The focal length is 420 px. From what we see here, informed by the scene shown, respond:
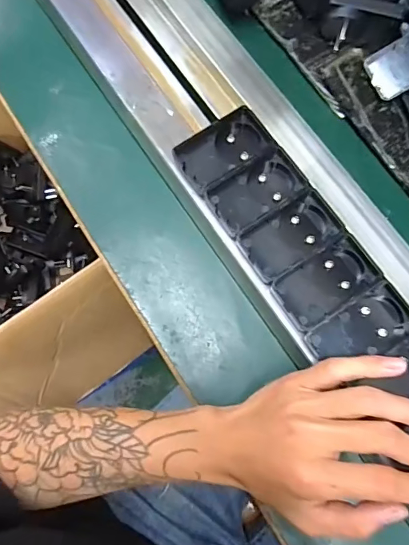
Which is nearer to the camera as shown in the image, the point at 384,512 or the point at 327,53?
the point at 384,512

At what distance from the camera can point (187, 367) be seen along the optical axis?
36.0 centimetres

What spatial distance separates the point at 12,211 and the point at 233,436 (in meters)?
0.600

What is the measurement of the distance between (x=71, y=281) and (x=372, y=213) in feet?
0.916

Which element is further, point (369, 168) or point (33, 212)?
point (33, 212)

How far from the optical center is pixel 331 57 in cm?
41.2

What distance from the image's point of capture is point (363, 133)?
1.292 ft

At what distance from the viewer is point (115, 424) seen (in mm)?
323

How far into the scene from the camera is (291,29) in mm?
427

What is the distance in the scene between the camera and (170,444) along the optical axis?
308 millimetres

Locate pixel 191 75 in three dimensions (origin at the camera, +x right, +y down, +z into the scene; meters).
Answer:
(-0.011, -0.170, 0.362)

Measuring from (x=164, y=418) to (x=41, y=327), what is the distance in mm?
176

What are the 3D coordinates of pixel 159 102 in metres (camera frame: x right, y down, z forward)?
(-0.037, -0.141, 0.348)

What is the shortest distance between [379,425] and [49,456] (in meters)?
0.234

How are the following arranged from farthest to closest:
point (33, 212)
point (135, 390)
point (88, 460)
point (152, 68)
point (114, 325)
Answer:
1. point (135, 390)
2. point (33, 212)
3. point (114, 325)
4. point (152, 68)
5. point (88, 460)

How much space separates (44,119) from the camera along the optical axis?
48.5 centimetres

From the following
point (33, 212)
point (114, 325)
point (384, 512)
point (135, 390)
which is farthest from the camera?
point (135, 390)

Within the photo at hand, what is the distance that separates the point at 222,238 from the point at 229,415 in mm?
133

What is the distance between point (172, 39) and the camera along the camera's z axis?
372 millimetres

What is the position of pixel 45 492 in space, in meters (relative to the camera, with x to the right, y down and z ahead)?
(-0.119, 0.165, 0.315)

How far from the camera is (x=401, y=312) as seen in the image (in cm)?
29.6

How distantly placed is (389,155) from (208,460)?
1.014ft

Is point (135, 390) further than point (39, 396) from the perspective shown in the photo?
Yes
